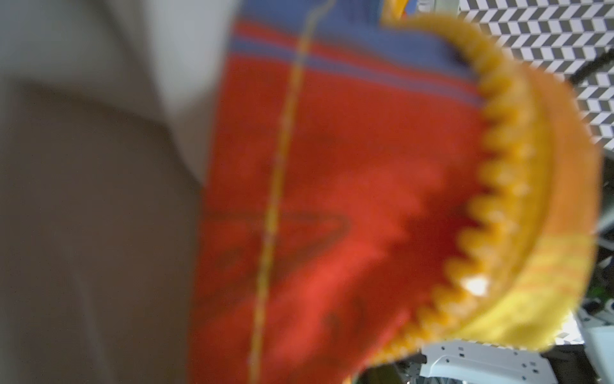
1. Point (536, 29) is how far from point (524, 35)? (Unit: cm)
2.1 centimetres.
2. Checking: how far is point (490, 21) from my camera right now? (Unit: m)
0.484 metres.
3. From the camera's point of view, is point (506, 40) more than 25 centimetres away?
Yep.
